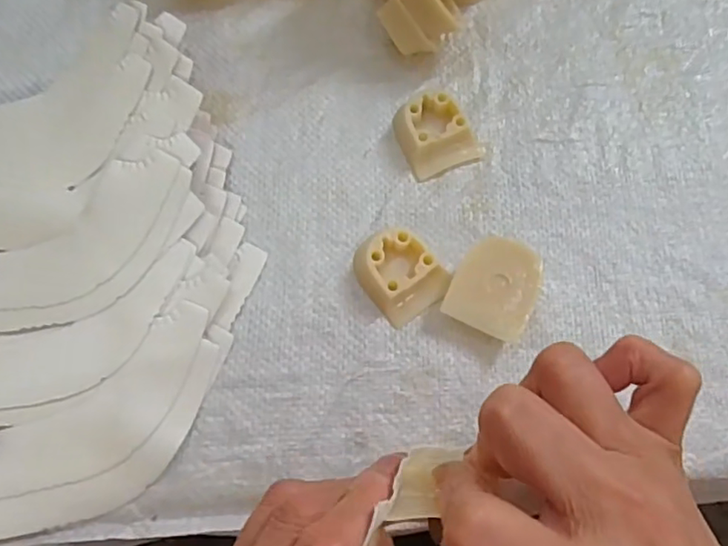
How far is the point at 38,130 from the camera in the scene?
11.46 inches

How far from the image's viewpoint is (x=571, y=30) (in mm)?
337

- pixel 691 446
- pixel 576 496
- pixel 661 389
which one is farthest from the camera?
pixel 691 446

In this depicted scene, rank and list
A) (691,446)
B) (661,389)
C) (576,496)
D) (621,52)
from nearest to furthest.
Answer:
(576,496) < (661,389) < (691,446) < (621,52)

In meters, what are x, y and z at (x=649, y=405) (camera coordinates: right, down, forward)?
(0.087, 0.040, 0.175)

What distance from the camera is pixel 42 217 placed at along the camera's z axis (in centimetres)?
28.1

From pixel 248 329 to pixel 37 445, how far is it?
3.90 inches

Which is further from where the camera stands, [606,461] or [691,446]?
[691,446]

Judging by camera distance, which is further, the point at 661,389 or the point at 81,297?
the point at 81,297

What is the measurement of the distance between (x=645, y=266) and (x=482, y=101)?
125 mm

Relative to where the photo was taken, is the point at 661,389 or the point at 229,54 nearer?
the point at 661,389

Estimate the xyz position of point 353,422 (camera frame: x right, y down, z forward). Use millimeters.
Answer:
(-5, 69, 271)

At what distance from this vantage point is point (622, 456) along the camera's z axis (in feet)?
0.527

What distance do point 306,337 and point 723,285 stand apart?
0.211 meters

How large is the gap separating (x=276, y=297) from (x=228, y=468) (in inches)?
3.20

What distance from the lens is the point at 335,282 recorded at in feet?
0.965

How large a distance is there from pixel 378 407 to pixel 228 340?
0.078 meters

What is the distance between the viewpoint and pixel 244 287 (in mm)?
292

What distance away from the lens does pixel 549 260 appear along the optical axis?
29.6 centimetres

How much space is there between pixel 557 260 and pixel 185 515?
21.3cm

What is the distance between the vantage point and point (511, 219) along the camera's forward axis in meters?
0.303

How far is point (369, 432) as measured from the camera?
270 millimetres

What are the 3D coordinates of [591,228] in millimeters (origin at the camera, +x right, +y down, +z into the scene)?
(119, -23, 300)
